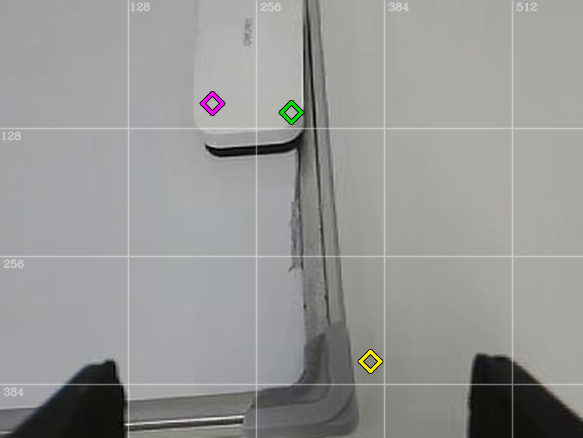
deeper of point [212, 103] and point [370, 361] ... point [212, 103]
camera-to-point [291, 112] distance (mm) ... 399
